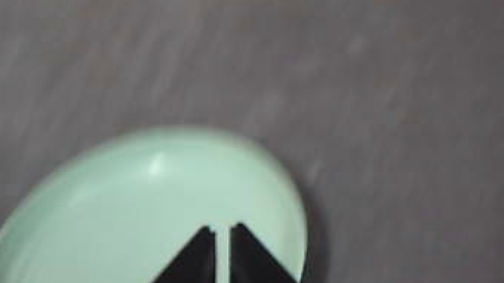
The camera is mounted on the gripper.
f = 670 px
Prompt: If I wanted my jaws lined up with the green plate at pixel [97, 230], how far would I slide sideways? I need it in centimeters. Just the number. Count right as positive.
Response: -8.1

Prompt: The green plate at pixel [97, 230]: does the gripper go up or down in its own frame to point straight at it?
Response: down

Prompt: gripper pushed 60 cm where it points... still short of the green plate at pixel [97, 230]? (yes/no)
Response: No.

